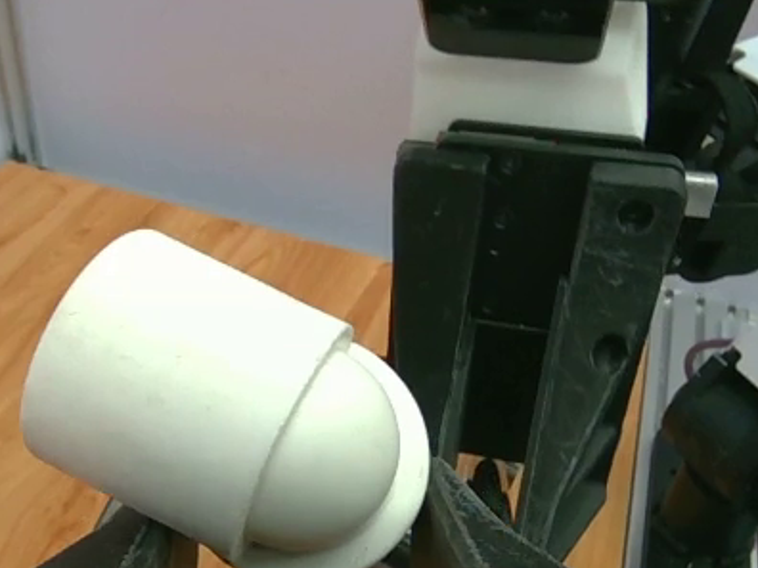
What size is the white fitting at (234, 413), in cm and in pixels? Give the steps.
True size: about 5.7 cm
Endpoints: (54, 313), (415, 514)
Size in the image = sqrt((415 - 54)^2 + (514 - 313)^2) = 413 px
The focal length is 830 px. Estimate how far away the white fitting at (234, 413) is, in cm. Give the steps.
Distance = focal length * true size / size in the image = 830 * 5.7 / 413 = 11.5 cm
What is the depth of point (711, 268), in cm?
30.4
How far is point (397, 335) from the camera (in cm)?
21.2
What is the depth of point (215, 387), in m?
0.108
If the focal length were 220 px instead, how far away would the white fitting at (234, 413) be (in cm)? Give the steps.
Distance = focal length * true size / size in the image = 220 * 5.7 / 413 = 3.0 cm
